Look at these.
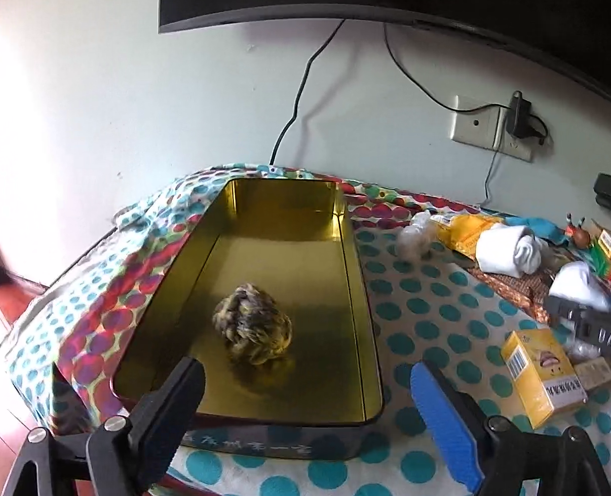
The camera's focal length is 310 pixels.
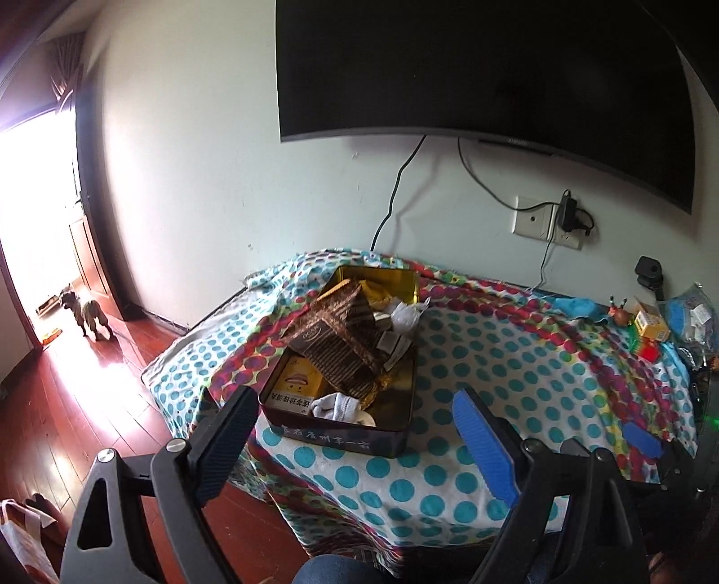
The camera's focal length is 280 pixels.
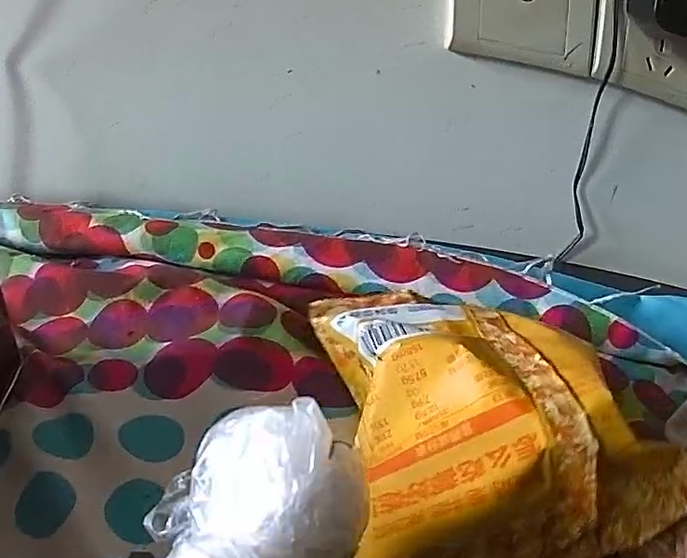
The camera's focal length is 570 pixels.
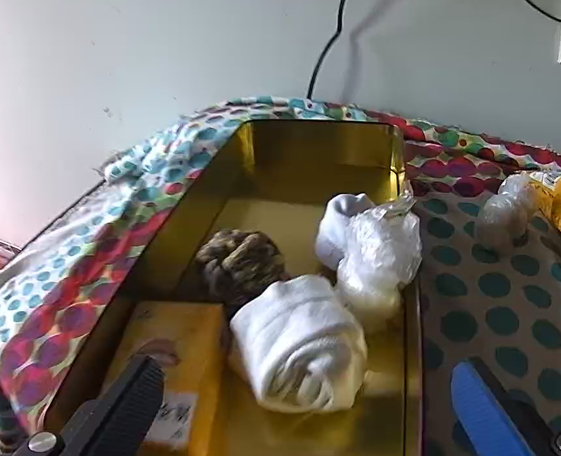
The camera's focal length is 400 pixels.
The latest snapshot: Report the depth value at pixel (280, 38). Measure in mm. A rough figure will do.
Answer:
502 mm
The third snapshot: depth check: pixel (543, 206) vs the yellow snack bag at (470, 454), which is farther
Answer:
Pixel (543, 206)
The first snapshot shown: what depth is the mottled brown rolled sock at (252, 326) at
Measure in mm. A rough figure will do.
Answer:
189 mm
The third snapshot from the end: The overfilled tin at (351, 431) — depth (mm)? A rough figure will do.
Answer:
239 mm
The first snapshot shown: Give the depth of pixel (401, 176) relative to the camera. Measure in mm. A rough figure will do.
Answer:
539 mm
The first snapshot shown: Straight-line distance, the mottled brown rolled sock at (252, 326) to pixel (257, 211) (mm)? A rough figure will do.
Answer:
265 mm
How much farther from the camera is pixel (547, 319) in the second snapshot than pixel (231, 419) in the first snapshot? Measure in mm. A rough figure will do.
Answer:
294 mm
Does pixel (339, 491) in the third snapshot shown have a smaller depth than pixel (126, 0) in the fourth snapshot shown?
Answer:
Yep
